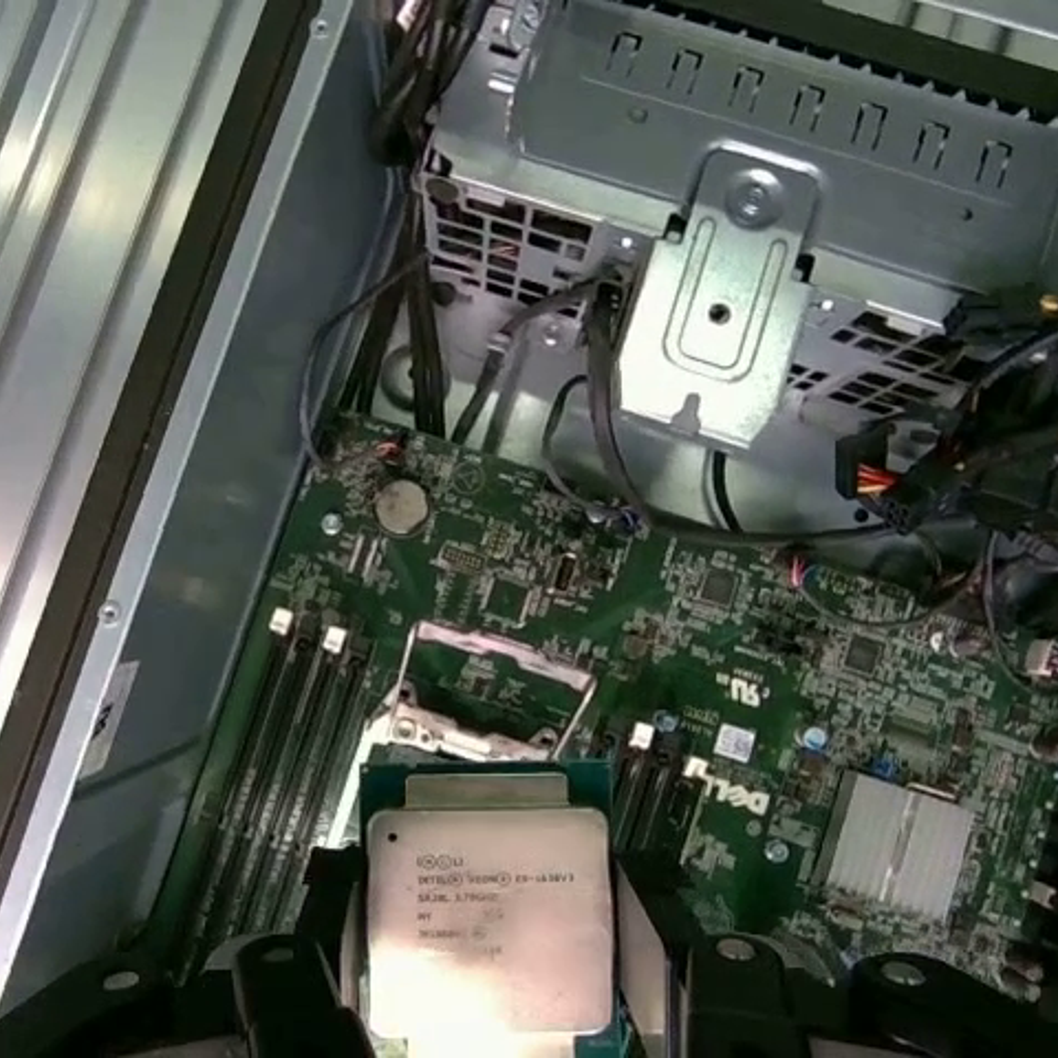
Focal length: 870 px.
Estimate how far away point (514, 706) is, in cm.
32.6
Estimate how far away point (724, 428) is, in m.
0.251
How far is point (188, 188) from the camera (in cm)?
36.7
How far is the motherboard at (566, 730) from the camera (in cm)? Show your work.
Real size ~ 30.5 cm
Edge pixels: (237, 673), (1051, 816)
Apparent size = sqrt((1051 - 237)**2 + (816 - 673)**2) = 826 px
Distance from the camera = focal length * real size / apparent size = 870 * 30.5 / 826 = 32.1 cm
